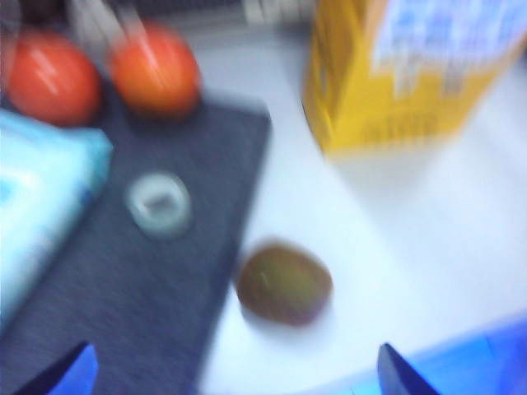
Suppose a robot drags the bag at [412, 74] a little to the right. Relative to the image, is that toward the centre or away from the centre? Answer in JSON. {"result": "away from the centre"}
Would it be wrong to say the part of the bag at [412, 74] is in the left half of the picture? Answer in JSON. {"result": "yes"}
